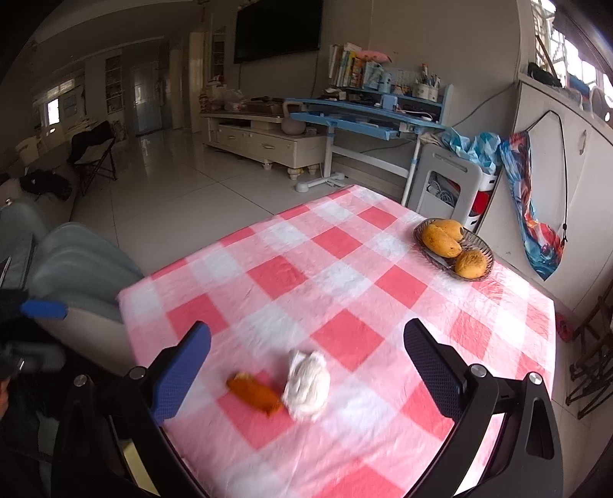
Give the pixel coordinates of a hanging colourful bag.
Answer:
(528, 207)

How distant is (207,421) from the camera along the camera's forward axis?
0.145 m

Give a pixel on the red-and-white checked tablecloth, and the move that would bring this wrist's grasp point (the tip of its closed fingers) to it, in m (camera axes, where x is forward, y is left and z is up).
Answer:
(345, 283), offset (0.153, -0.046, 0.004)

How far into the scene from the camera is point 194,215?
4.017ft

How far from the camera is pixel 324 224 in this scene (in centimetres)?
37.5

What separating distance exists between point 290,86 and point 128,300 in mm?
2066

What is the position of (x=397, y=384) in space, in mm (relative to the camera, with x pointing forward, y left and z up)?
(184, -84, -118)

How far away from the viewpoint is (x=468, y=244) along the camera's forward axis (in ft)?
1.104

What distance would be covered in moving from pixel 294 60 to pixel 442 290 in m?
2.080

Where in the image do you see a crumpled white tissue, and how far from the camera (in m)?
(308, 383), 0.171 m

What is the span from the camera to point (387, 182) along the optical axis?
1.464m

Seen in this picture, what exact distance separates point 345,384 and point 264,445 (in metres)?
0.089

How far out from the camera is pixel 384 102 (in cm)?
89.1

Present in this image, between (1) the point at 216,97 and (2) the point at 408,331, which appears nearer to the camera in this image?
(2) the point at 408,331

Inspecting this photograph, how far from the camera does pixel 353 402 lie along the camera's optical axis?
172 millimetres

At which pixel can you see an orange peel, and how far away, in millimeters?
(256, 394), 160 millimeters

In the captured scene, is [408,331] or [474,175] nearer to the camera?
[408,331]

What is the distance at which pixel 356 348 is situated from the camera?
21.5 cm

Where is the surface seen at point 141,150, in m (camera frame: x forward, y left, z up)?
(2.621, 2.445, 1.583)

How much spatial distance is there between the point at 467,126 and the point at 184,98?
4.302 m

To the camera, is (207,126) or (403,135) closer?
(403,135)
